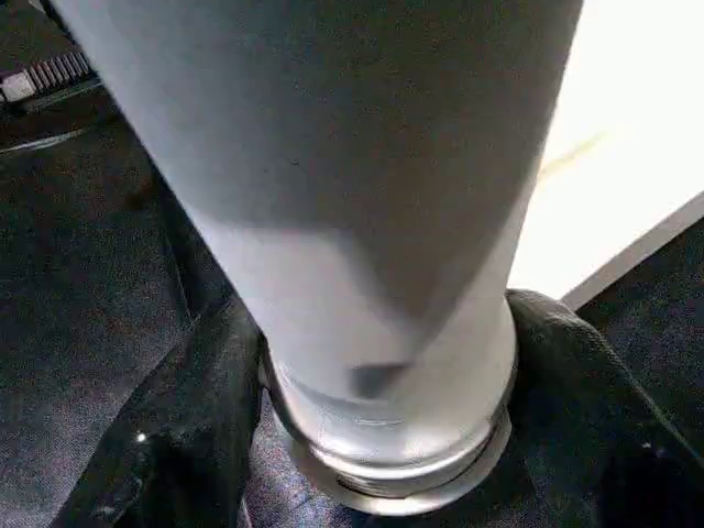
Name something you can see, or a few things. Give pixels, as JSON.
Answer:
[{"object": "tube", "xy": [363, 219]}]

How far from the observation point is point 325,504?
128 millimetres

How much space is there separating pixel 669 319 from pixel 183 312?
178 millimetres

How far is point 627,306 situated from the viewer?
15.2cm

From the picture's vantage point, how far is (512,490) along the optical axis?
0.126 m

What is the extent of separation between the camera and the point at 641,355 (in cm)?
14.3

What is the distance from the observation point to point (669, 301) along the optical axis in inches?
5.94

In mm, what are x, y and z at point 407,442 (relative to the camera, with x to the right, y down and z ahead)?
(11, 32, 80)

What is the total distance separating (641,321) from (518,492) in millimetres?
74

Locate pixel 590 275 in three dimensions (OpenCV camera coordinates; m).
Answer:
(0.082, 0.002, 0.148)

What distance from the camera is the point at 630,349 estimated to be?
14.5 cm

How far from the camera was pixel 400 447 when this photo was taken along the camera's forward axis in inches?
3.18

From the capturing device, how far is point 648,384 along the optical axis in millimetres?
138
